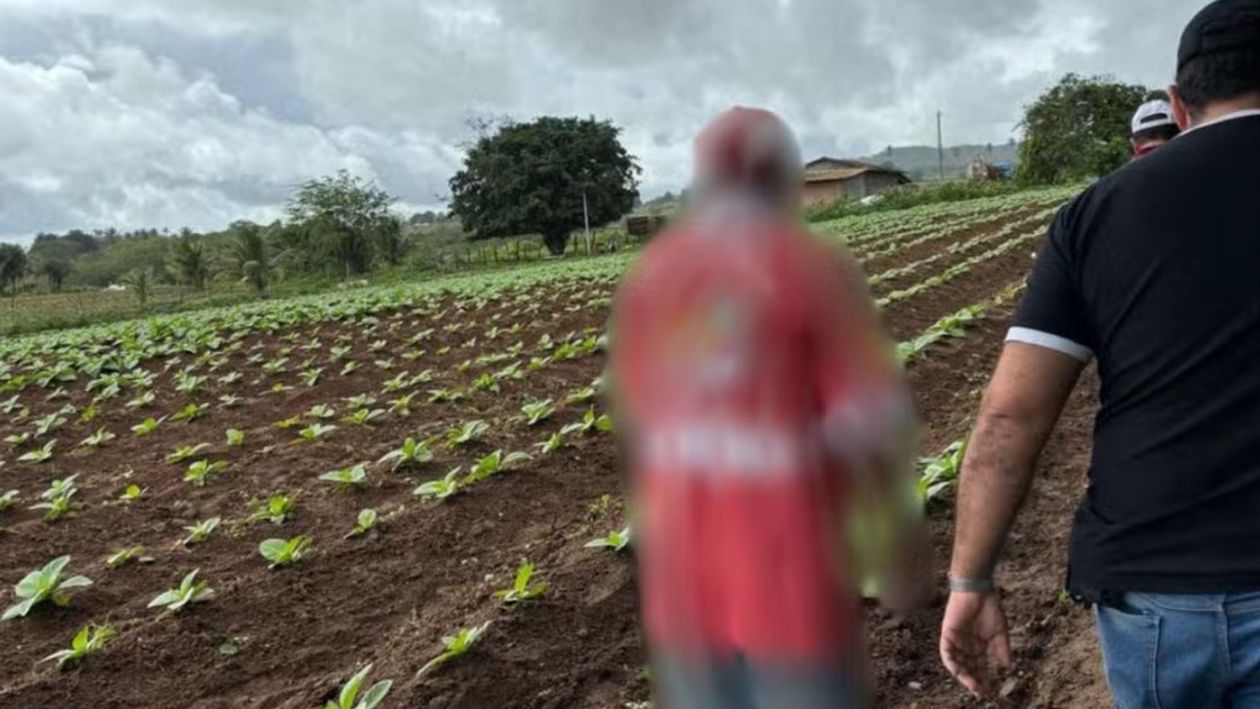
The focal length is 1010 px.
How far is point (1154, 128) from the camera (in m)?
5.133
